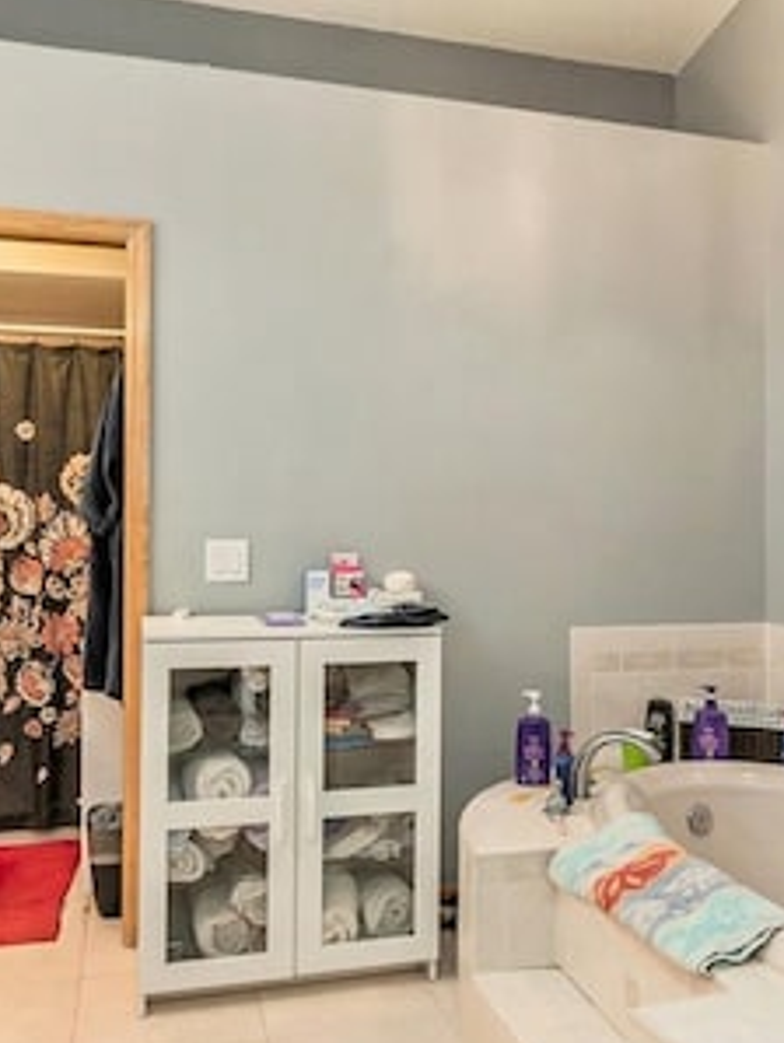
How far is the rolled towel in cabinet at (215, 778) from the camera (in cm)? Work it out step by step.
Edges: (182, 778), (255, 775)
Real size ≈ 18.7 cm
Size in pixels = √((255 - 182)² + (778 - 775)²) = 73 px
Focal length ≈ 930 px
Depth = focal length × real size / size in pixels = 930 × 18.7 / 73 = 238.2 cm
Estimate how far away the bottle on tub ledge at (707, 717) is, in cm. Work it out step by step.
Edges: (709, 684), (709, 760)
Real size ≈ 21.9 cm
Size in pixels = 760 - 684 = 76 px
Depth = focal length × real size / size in pixels = 930 × 21.9 / 76 = 268.0 cm
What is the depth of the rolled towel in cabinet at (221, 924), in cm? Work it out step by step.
Edges: (217, 880), (217, 958)
Real size ≈ 19.9 cm
Size in pixels = 958 - 880 = 78 px
Depth = focal length × real size / size in pixels = 930 × 19.9 / 78 = 237.3 cm
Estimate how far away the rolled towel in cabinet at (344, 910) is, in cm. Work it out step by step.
Edges: (340, 866), (340, 944)
Real size ≈ 20.4 cm
Size in pixels = 944 - 866 = 78 px
Depth = focal length × real size / size in pixels = 930 × 20.4 / 78 = 243.2 cm
